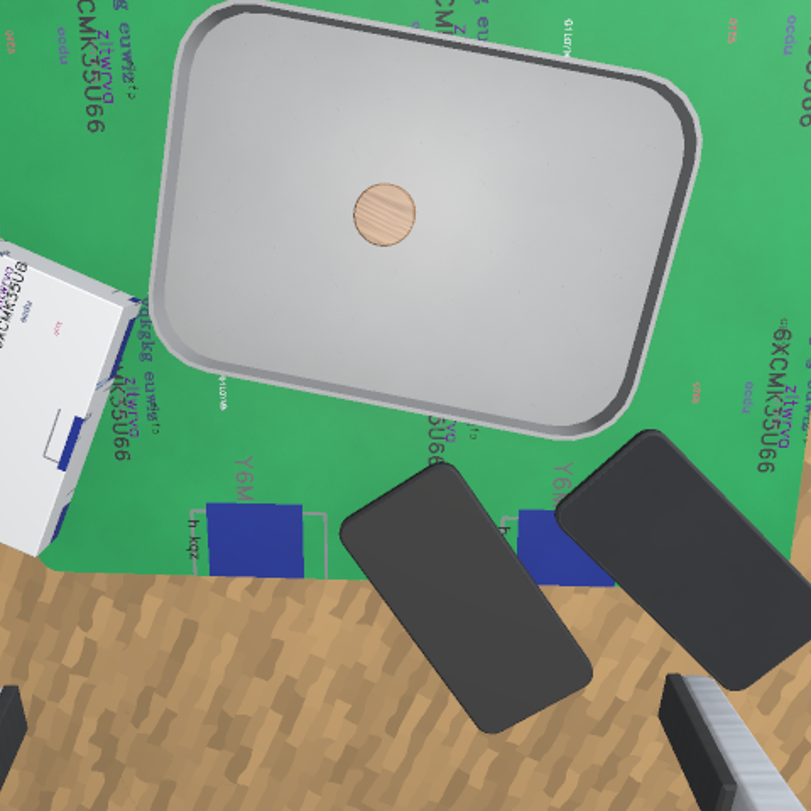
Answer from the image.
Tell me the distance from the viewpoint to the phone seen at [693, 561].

Roughly 43.9 centimeters.

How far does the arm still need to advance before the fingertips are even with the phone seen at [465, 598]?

Approx. 26.9 centimeters.

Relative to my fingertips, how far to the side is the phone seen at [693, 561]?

Best guess: 18.6 centimeters right.

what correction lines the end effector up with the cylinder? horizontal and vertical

Shift 1.9 centimeters right and 1.2 centimeters up.

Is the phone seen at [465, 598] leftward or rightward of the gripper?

From what I can see, right.

